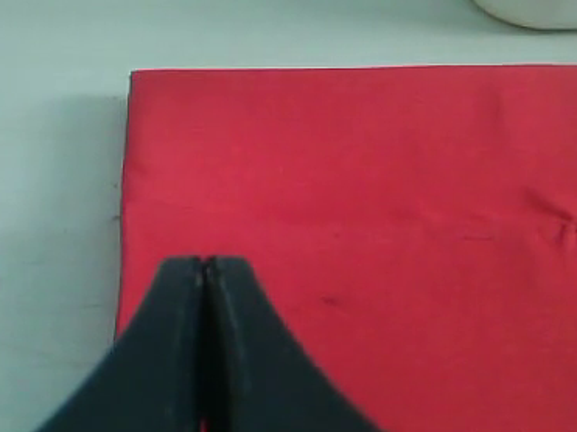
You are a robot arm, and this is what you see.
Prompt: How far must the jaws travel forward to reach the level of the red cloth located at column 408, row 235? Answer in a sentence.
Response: The axial distance from the jaws to the red cloth located at column 408, row 235 is 8.4 inches.

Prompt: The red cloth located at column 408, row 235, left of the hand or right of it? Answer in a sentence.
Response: In this image, the red cloth located at column 408, row 235 sits on the gripper's right.

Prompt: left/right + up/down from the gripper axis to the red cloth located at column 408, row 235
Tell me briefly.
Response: Move 3.7 inches to the right and 4.3 inches down.

